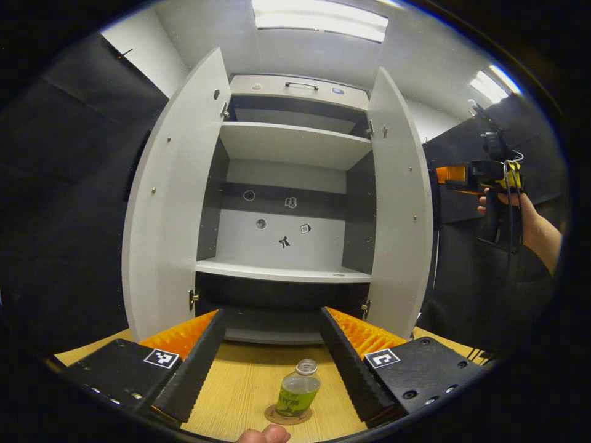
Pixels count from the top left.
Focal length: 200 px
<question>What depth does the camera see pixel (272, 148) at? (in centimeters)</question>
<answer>61.2 cm, roughly.</answer>
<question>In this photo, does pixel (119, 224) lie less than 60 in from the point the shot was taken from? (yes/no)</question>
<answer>yes</answer>
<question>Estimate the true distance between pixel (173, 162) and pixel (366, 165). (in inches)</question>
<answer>Somewhere around 21.1 in.</answer>
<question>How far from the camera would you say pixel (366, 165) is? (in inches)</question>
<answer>It's roughly 22.8 in from the lens.</answer>
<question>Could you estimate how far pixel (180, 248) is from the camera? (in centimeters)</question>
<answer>Around 31.2 cm.</answer>
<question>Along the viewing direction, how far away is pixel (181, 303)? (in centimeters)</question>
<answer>That's 30.6 cm.</answer>
